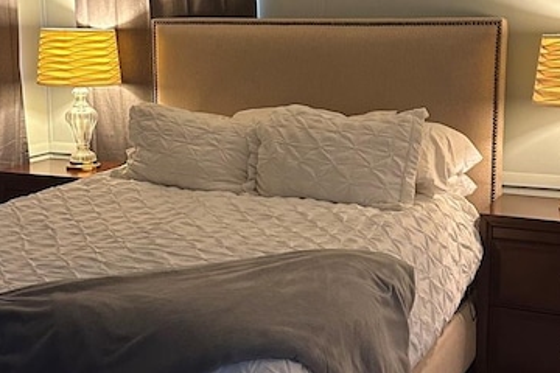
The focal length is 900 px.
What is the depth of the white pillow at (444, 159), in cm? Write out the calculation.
Endpoints: (428, 120), (428, 197)
Physical span ≈ 30.4 cm
Span in pixels = 197 − 120 = 77 px
Distance = focal length × physical span ÷ span in pixels = 900 × 30.4 ÷ 77 = 355.3 cm
